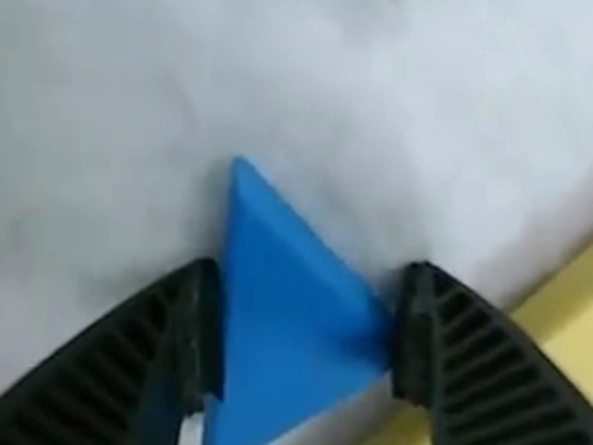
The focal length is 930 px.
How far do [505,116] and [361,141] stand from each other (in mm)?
17

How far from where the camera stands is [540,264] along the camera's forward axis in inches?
4.54

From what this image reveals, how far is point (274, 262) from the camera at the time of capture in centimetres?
11.1

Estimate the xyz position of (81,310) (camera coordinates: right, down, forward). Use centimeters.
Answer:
(-2.8, 1.1, 11.9)

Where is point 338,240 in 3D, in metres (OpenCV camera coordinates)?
(0.005, 0.002, 0.114)

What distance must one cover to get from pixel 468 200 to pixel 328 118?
2.0 centimetres

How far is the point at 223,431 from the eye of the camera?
0.125 m

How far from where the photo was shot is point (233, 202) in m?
0.108

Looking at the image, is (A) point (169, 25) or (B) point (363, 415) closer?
(A) point (169, 25)

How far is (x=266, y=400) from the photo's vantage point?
0.403ft

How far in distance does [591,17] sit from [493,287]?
36 millimetres

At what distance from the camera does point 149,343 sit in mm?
109

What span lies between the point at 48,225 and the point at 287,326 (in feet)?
0.105

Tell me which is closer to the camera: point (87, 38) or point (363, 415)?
point (87, 38)

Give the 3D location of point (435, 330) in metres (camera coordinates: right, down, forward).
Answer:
(0.016, 0.012, 0.107)

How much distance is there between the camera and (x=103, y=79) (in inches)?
4.08

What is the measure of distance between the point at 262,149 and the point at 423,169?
1.9cm

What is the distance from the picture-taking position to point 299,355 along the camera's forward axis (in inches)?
4.68

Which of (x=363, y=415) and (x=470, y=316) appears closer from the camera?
(x=470, y=316)

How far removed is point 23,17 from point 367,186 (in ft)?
0.142

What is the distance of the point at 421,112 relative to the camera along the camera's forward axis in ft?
0.344
